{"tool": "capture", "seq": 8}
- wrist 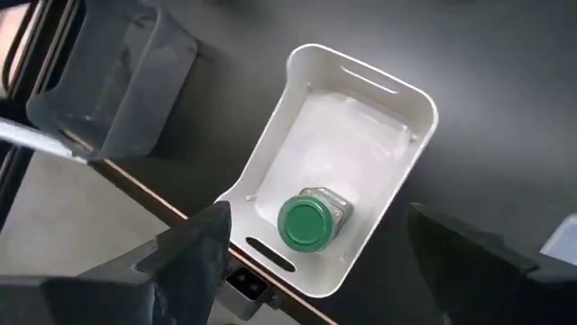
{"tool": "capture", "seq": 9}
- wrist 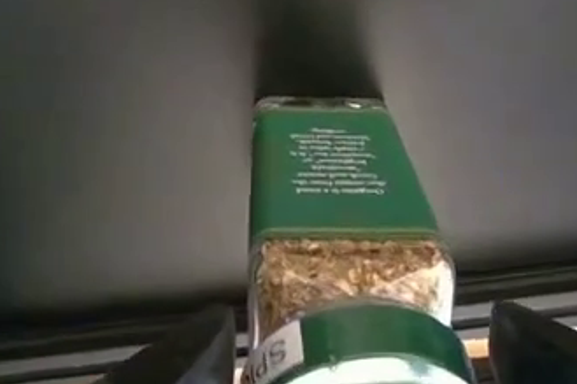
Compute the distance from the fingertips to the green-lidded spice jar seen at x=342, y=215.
2.5 centimetres

